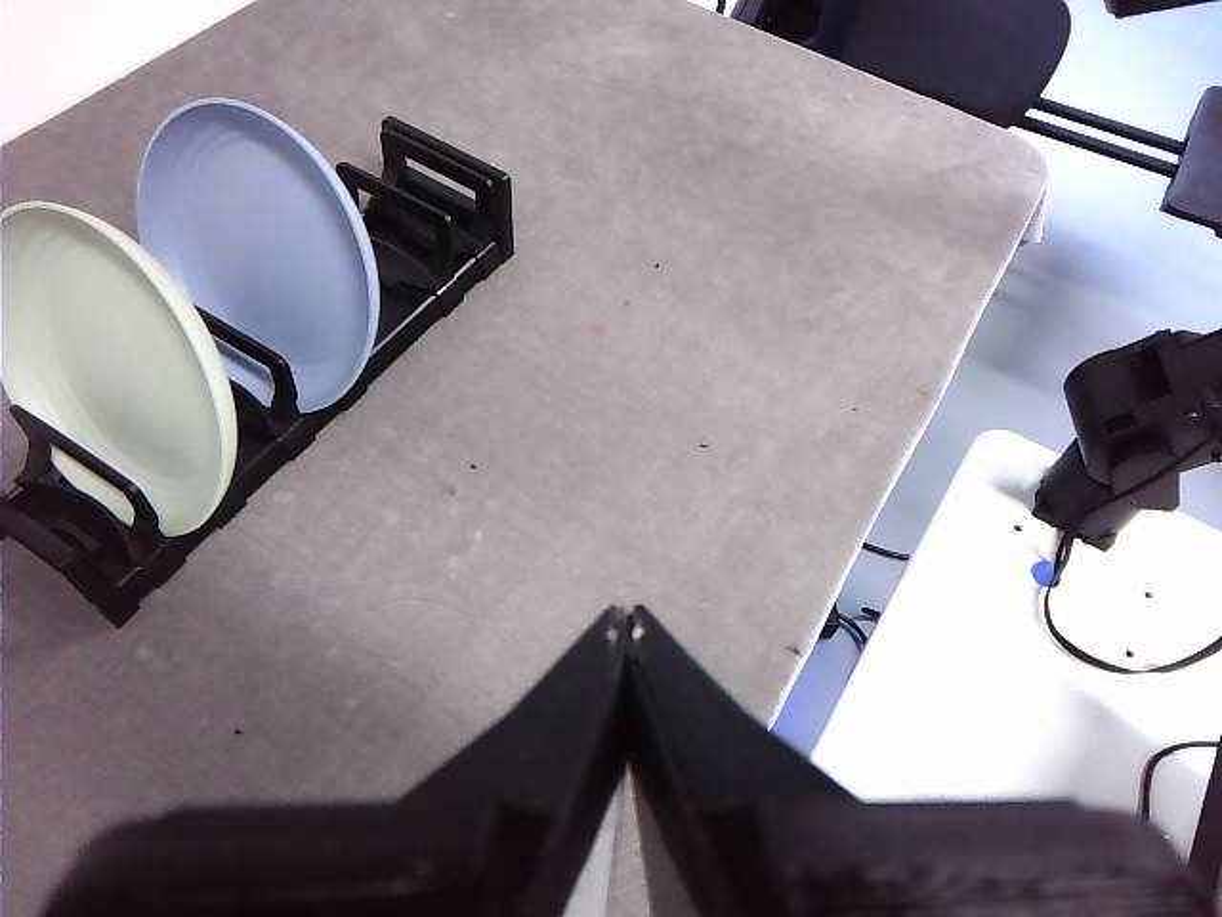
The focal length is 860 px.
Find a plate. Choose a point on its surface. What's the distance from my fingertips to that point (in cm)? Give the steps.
Where the fingertips would meet: pixel (625, 634), depth ≈ 13.3 cm
Plate: pixel (243, 211), depth ≈ 56.3 cm
Forward = object depth − fingertip depth = 56.3 − 13.3 = 43.0 cm
Right of the fingertips ≈ -24.7 cm
Down from the fingertips ≈ -18.8 cm
Total distance = √(forward² + right² + down²) = √(43.0² + (-24.7)² + (-18.8)²) = 53.0 cm
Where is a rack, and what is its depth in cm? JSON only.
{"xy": [440, 234], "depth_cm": 64.5}
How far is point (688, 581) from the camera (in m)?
0.56
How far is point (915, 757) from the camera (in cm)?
51.5
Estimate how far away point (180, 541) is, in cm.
53.7
